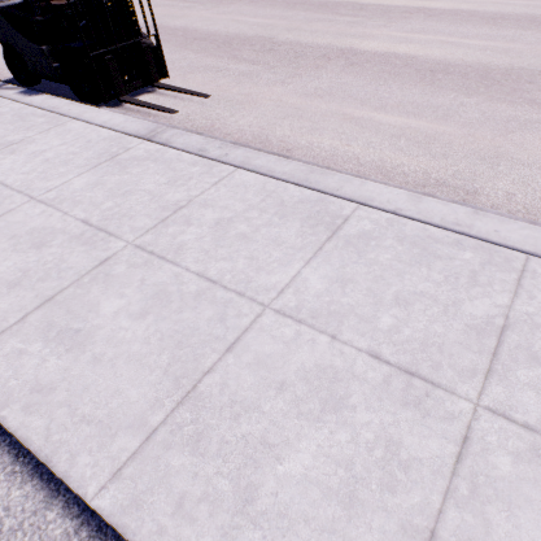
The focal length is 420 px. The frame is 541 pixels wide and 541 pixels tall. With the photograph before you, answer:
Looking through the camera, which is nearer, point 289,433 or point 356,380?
point 289,433

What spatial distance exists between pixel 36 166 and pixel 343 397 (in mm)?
3768

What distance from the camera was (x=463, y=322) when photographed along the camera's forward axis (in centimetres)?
229

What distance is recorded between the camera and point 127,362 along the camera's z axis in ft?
7.78

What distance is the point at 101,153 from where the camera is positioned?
431 centimetres

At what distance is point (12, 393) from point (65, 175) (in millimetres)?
2363

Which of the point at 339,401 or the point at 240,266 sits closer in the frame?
the point at 339,401

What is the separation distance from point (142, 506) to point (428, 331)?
5.28 feet

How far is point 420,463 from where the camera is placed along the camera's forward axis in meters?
1.78

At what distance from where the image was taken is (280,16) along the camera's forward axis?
31.4 feet

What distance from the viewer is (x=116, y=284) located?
2.85m

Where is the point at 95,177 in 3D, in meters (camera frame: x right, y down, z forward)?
(-1.59, -0.87, 3.96)

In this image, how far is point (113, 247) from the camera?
3149 mm

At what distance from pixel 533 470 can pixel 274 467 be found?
110cm

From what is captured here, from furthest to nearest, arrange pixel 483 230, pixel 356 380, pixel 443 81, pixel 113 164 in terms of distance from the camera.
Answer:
pixel 443 81, pixel 113 164, pixel 483 230, pixel 356 380

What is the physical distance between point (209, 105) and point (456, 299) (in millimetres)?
4575

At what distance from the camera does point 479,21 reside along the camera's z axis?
8022 millimetres

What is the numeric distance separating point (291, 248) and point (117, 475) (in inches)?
65.2

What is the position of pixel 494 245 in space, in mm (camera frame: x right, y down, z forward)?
(1549, -172, 2714)

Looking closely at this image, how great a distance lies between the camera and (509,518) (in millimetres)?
1594

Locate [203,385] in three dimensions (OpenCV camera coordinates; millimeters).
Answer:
(-334, 586, 2205)

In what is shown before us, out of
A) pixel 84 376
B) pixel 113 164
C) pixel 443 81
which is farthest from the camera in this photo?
pixel 443 81

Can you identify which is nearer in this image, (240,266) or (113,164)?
(240,266)
